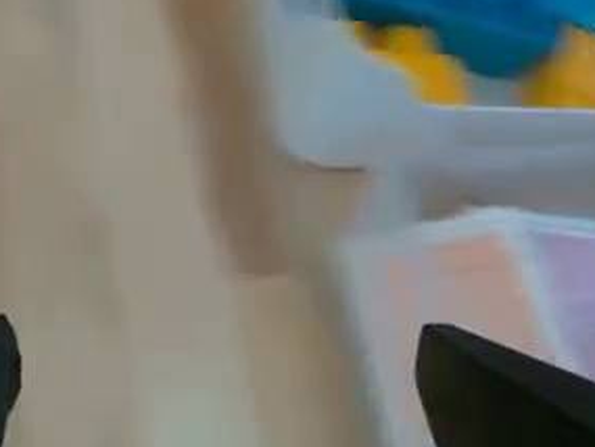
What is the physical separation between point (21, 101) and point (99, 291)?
9.2 cm

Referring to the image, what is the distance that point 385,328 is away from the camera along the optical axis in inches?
10.71

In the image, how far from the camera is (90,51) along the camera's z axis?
301 millimetres

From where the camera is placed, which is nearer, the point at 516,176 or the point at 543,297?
the point at 543,297

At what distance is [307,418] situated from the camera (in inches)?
10.46

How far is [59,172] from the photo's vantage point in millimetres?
271

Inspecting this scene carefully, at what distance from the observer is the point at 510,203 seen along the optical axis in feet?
1.126

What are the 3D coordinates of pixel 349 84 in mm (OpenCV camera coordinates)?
(18, -51, 260)

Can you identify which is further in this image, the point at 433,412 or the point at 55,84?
the point at 55,84

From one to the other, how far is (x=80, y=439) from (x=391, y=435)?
0.376 feet

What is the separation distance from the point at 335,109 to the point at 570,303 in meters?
0.128

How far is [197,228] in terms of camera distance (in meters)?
0.283

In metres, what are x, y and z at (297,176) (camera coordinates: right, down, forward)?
(-0.001, -0.021, 0.311)

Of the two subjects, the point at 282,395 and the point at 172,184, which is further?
the point at 172,184

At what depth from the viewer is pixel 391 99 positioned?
262mm

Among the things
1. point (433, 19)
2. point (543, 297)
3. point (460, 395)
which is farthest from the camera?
point (433, 19)

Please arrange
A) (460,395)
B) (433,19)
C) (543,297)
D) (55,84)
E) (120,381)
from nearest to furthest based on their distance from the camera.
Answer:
(460,395) → (120,381) → (543,297) → (55,84) → (433,19)

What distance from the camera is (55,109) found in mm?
282

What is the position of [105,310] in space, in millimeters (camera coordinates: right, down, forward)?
(-74, 33, 254)

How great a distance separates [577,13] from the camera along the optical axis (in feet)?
1.138

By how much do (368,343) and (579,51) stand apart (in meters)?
0.174

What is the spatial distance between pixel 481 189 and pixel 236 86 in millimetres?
122

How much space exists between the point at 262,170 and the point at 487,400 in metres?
0.222
